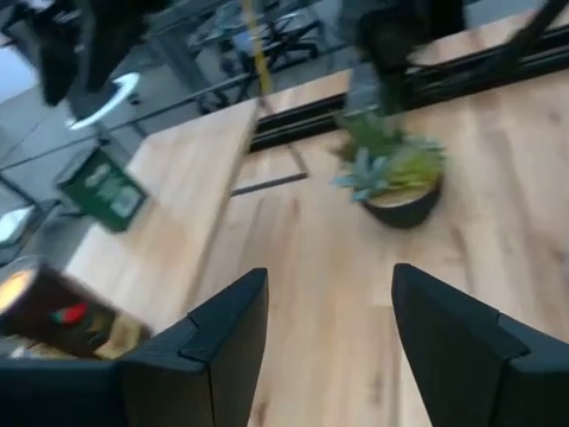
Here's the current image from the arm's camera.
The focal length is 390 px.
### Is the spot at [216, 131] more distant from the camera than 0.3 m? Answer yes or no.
yes

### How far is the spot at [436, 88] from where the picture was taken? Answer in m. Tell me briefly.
It's 0.554 m away.

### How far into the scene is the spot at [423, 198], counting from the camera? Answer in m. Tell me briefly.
It's about 0.388 m away.

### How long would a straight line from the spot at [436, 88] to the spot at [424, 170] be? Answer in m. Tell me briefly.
Close to 0.237 m.

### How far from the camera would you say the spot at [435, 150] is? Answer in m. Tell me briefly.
It's roughly 0.416 m from the lens.

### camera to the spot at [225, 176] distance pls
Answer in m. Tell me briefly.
It's 0.406 m away.

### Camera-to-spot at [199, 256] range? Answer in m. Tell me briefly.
I'd estimate 0.341 m.

